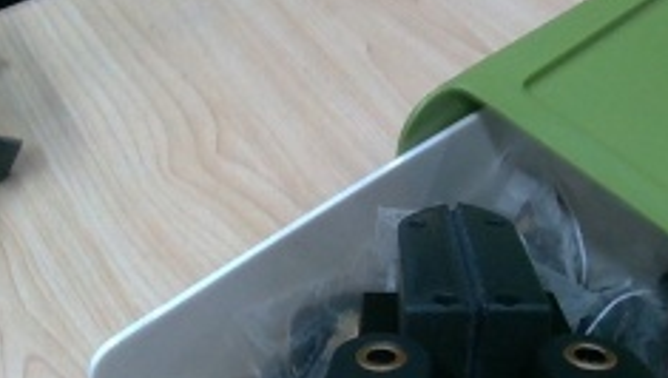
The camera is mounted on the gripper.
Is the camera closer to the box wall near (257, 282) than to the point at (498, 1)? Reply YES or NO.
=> YES.
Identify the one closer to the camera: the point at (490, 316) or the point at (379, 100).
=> The point at (490, 316).
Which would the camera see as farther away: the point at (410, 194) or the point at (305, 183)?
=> The point at (305, 183).
